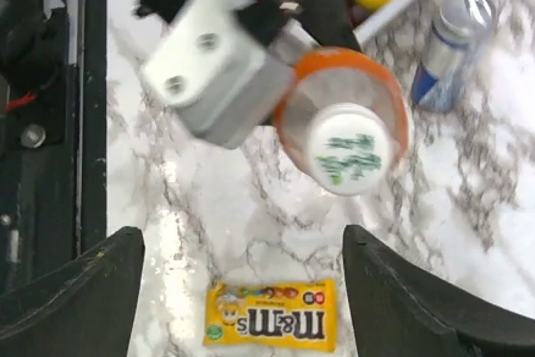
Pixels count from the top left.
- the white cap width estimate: 3.0 cm
